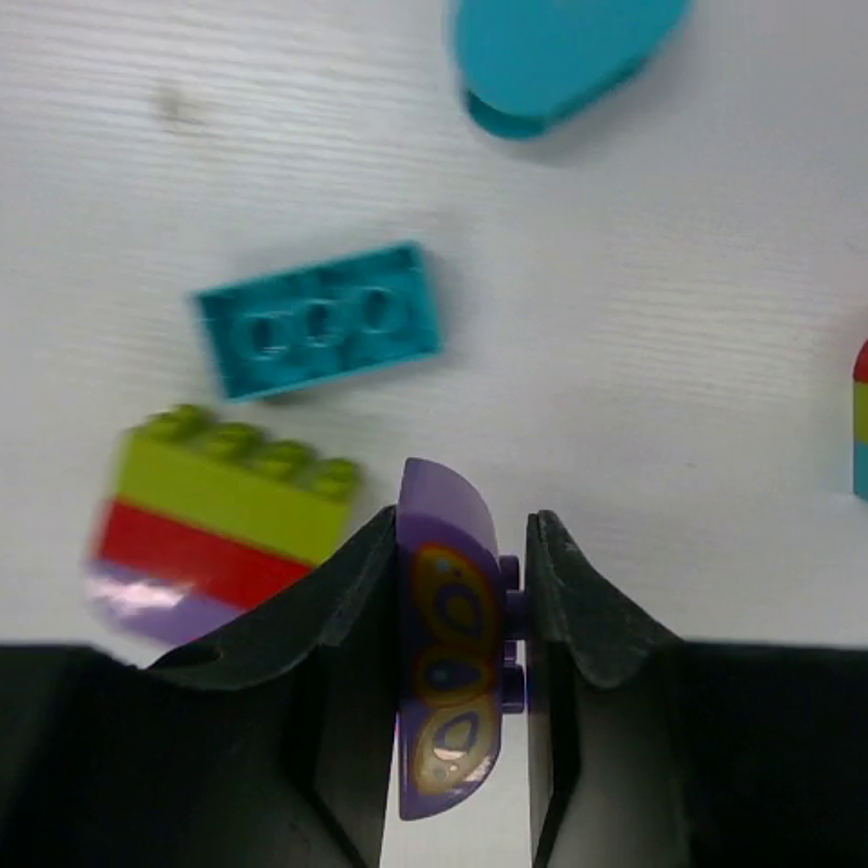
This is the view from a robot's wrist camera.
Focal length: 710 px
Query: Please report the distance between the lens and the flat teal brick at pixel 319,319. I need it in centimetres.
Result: About 19.2 cm from the camera.
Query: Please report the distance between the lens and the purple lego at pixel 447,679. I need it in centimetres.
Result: About 12.5 cm from the camera.
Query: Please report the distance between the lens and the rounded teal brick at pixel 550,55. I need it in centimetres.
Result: About 16.9 cm from the camera.
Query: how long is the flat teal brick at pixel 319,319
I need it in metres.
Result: Approximately 0.063 m.
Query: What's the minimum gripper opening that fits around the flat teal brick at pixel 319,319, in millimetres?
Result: Something like 30 mm.
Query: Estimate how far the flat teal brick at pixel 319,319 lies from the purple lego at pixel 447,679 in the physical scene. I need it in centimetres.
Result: About 10.9 cm, straight-line.
